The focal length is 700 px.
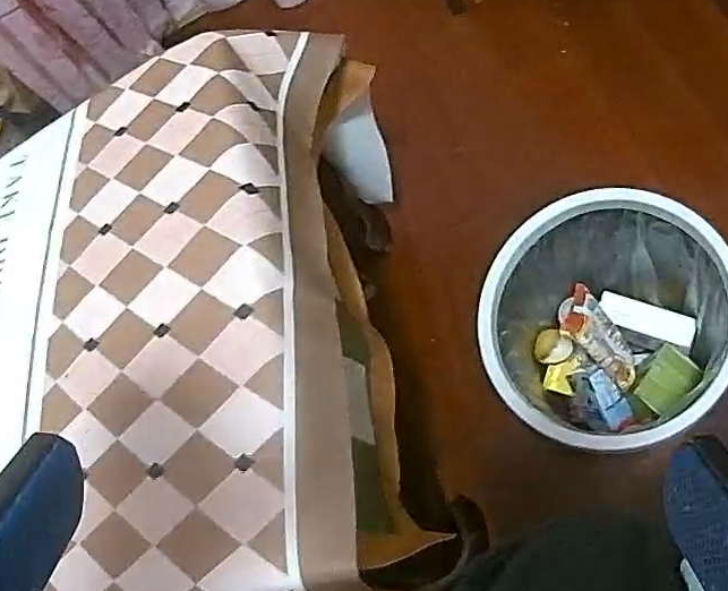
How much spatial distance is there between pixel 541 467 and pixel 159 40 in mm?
1170

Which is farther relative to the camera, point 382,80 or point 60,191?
point 382,80

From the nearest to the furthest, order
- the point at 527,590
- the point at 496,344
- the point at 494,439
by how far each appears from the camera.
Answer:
the point at 527,590, the point at 496,344, the point at 494,439

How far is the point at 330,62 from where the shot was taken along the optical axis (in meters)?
0.753

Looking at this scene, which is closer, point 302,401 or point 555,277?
point 302,401

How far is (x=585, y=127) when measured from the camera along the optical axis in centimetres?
98.1

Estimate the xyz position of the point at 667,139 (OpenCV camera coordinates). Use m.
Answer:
(0.436, -0.218, 0.921)

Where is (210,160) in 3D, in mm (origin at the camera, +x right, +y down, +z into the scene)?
(-142, -123, 626)

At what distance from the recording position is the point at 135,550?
50.6 cm

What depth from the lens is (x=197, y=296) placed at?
1.871 feet

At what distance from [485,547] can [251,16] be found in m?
1.123

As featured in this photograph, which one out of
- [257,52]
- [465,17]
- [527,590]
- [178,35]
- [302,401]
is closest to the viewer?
[527,590]

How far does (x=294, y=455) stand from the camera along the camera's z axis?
48.6 cm

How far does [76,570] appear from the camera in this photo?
520mm

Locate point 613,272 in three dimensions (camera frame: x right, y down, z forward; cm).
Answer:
(27.1, -2.3, 72.9)

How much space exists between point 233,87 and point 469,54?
0.578m

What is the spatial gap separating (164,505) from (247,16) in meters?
1.154

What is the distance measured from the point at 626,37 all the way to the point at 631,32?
0.55 inches

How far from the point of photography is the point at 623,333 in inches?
28.83

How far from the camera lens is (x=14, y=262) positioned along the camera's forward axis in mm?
693

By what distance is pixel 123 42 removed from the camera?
1302 millimetres

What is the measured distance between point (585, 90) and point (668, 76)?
13.3 centimetres

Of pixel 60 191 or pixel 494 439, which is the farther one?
pixel 494 439
